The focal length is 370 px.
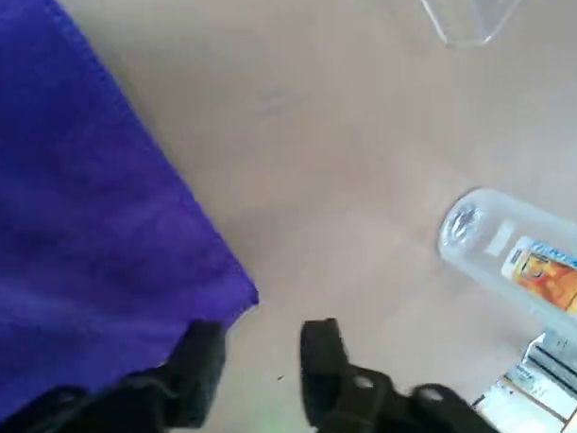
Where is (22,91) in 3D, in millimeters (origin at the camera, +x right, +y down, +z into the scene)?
(-114, -54, 156)

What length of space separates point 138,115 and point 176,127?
0.066 feet

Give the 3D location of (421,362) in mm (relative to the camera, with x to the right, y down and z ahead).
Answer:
(185, 203, 502)

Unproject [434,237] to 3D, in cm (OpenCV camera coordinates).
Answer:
(15.0, 2.2, 37.3)

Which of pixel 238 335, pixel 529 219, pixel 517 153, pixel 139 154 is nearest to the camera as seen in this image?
pixel 139 154

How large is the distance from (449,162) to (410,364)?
290mm

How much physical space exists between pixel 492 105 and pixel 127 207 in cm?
31.5

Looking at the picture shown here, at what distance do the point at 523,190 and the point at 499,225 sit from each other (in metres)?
0.130

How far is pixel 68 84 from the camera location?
0.535ft

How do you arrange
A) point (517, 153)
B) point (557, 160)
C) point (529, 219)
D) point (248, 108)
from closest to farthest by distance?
point (248, 108) → point (529, 219) → point (517, 153) → point (557, 160)

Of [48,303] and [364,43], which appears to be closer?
[48,303]

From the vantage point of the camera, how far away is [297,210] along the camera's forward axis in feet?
0.874

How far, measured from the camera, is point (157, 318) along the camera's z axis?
24.2 centimetres

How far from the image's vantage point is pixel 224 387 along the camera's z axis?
0.311m

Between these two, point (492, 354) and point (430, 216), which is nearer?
point (430, 216)

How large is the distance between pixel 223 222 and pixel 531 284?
0.842 ft

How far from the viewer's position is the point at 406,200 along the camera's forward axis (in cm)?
32.5

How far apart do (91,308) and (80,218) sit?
6.1 cm

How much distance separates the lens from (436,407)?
0.089 metres

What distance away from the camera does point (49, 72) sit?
0.517ft

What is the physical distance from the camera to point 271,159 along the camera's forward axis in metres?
0.237

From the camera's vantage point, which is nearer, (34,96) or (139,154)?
(34,96)

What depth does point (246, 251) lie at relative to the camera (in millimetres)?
260
